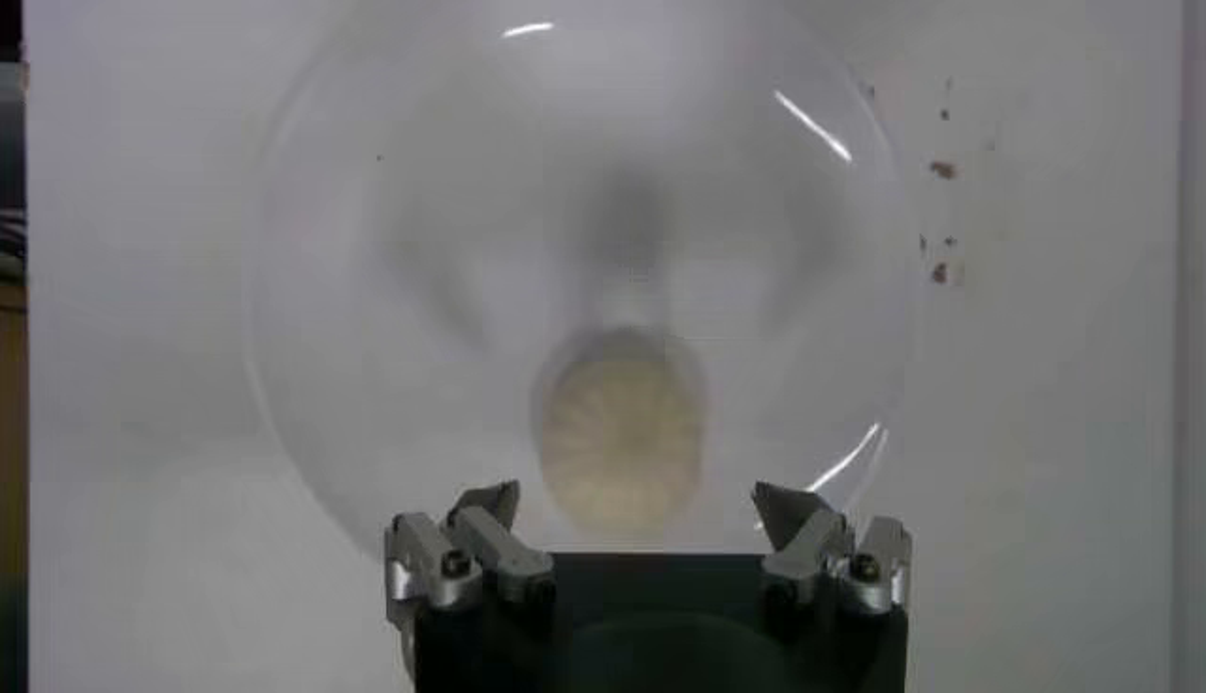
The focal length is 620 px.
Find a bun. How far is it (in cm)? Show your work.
Pixel: (619, 432)
Endpoints: (620, 356), (620, 533)
Span in the image = 533 - 356 = 177 px
True span: about 8.7 cm
Depth = focal length * true span / span in the image = 620 * 8.7 / 177 = 30.5 cm
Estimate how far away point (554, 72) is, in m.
0.29
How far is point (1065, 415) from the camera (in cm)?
34.7
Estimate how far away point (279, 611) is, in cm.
29.1
